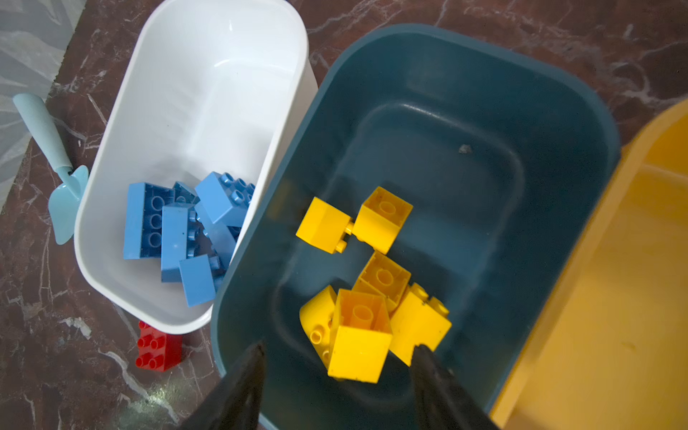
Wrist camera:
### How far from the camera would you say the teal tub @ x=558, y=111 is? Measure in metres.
0.134 m

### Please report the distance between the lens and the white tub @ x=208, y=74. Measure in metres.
0.258 m

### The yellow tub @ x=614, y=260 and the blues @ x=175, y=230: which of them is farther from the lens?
the blues

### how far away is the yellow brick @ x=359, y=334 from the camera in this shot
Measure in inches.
5.7 in

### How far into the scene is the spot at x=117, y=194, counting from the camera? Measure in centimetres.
22.5 cm

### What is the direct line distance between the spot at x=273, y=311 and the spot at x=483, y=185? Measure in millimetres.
197 mm

